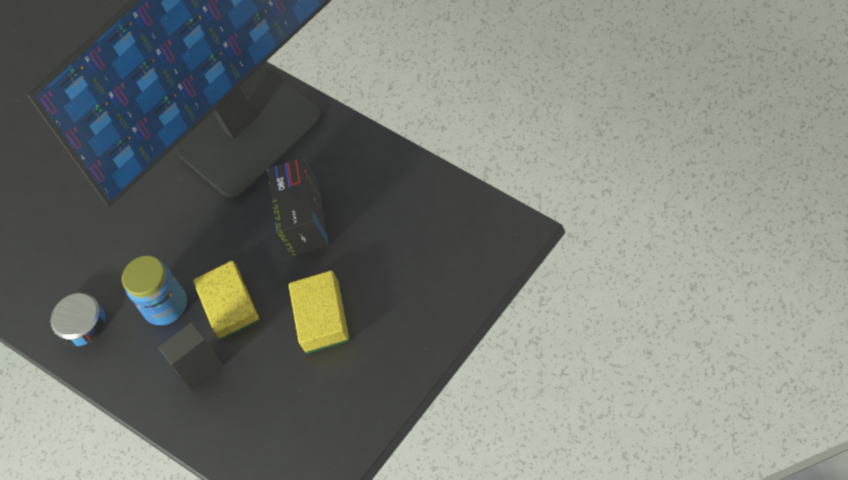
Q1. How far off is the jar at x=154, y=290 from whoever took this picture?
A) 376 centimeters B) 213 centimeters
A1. A

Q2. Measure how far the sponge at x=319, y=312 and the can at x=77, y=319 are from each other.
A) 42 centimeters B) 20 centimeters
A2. A

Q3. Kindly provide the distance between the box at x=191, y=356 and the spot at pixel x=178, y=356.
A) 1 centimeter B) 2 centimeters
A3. B

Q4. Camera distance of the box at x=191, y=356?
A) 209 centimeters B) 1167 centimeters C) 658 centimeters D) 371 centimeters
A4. D

